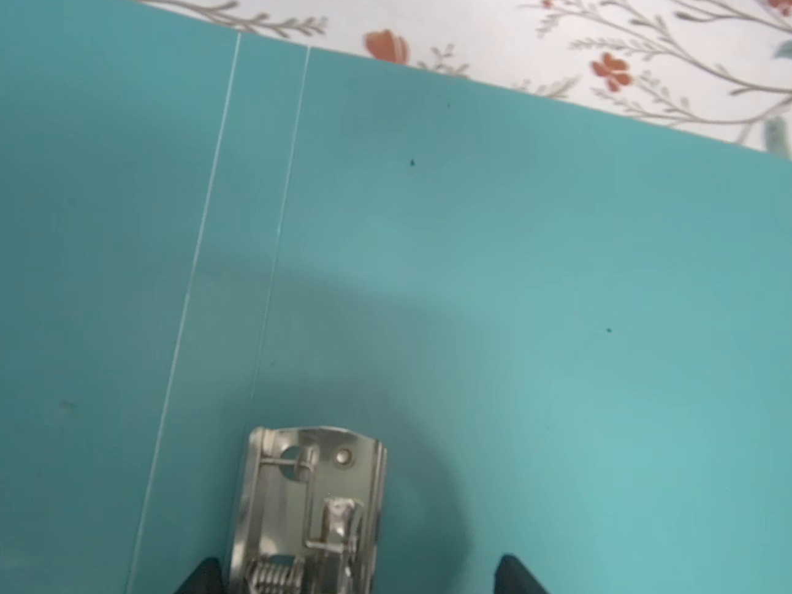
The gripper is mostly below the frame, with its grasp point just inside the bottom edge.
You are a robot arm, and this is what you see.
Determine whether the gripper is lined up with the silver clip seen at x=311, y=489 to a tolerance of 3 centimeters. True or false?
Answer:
True
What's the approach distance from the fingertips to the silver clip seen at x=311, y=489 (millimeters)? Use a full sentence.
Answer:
The remaining forward travel before the fingers are even with the silver clip seen at x=311, y=489 is 16 millimeters.
